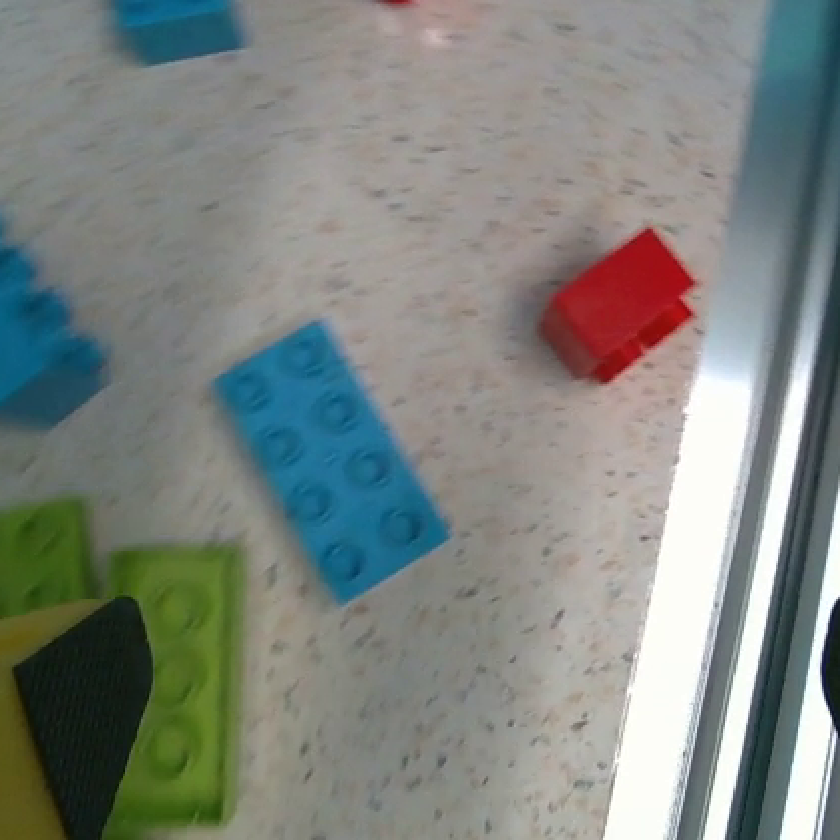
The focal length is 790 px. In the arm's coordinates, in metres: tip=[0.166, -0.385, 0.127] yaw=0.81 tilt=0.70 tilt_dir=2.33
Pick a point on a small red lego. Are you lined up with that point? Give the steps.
Small red lego: at (617, 302)
Where the gripper would land if lowered vertically: (469, 585)
Offset right in the picture: about 0.034 m
Offset up in the picture: about 0.068 m
Picture right, in the arm's axes = (cos(yaw), sin(yaw)) = (cos(0.81), sin(0.81)) = (0.689, 0.724)
Picture up, in the arm's axes = (-sin(yaw), cos(yaw)) = (-0.724, 0.689)
Move = offset right * picture right + offset up * picture up = 0.034 * (0.689, 0.724) + 0.068 * (-0.724, 0.689) = (-0.026, 0.071) m
New position = tip + move = (0.166, -0.385) + (-0.026, 0.071) = (0.140, -0.314) m
Distance to move = sqrt((-0.026)^2 + 0.071^2) = 0.076 m
Lined up (within 0.02 m)? 0.076 >= 0.02, so no
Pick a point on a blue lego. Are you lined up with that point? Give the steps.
Blue lego: at (332, 459)
Where the gripper would land if lowered vertically: (469, 585)
Offset right in the picture: about -0.034 m
Offset up in the picture: about 0.031 m
Picture right, in the arm's axes = (cos(yaw), sin(yaw)) = (cos(0.81), sin(0.81)) = (0.689, 0.724)
Picture up, in the arm's axes = (-sin(yaw), cos(yaw)) = (-0.724, 0.689)
Move = offset right * picture right + offset up * picture up = -0.034 * (0.689, 0.724) + 0.031 * (-0.724, 0.689) = (-0.046, -0.003) m
New position = tip + move = (0.166, -0.385) + (-0.046, -0.003) = (0.120, -0.388) m
Distance to move = sqrt((-0.046)^2 + (-0.003)^2) = 0.046 m
Lined up (within 0.02 m)? 0.046 >= 0.02, so no
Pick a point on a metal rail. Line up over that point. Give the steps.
Metal rail: at (798, 276)
Where the gripper would land if lowered vertically: (469, 585)
Offset right in the picture: about 0.094 m
Offset up in the picture: about 0.087 m
Picture right, in the arm's axes = (cos(yaw), sin(yaw)) = (cos(0.81), sin(0.81)) = (0.689, 0.724)
Picture up, in the arm's axes = (-sin(yaw), cos(yaw)) = (-0.724, 0.689)
Move = offset right * picture right + offset up * picture up = 0.094 * (0.689, 0.724) + 0.087 * (-0.724, 0.689) = (0.002, 0.128) m
New position = tip + move = (0.166, -0.385) + (0.002, 0.128) = (0.168, -0.257) m
Distance to move = sqrt(0.002^2 + 0.128^2) = 0.128 m
Lined up before the move (within 0.02 m)? 0.128 >= 0.02, so no
